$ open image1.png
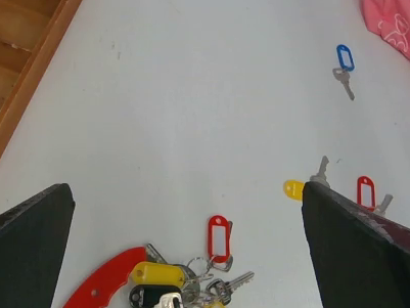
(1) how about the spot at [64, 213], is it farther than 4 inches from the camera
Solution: yes
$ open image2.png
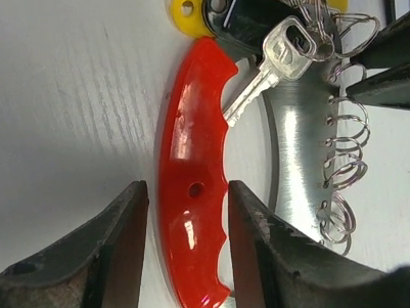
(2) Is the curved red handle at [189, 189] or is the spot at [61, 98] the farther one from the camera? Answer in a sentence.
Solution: The curved red handle at [189, 189] is deeper.
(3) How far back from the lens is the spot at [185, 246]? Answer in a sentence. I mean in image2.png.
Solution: It's roughly 6.3 inches from the lens.
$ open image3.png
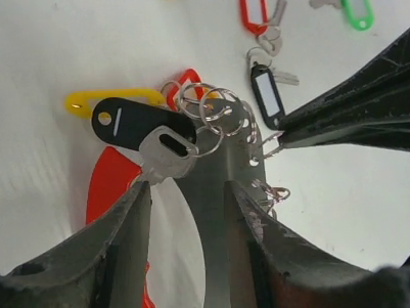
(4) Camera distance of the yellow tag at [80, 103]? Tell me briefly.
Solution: About 7.8 inches from the camera.
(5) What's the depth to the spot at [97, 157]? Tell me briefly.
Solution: Roughly 8.0 inches.
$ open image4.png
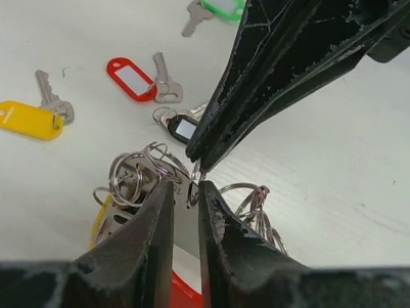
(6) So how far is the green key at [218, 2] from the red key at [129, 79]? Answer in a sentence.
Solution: That's roughly 5.0 inches.
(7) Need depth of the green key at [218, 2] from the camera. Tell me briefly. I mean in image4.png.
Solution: About 14.4 inches from the camera.
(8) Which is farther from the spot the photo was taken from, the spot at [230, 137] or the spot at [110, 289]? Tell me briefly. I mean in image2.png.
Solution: Looks like the spot at [230, 137].
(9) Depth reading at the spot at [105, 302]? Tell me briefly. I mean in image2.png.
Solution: Somewhere near 3.0 inches.
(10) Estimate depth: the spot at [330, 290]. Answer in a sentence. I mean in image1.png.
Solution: The depth is 4.8 inches.
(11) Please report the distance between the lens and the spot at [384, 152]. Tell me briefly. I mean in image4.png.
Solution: Roughly 13.1 inches from the viewpoint.
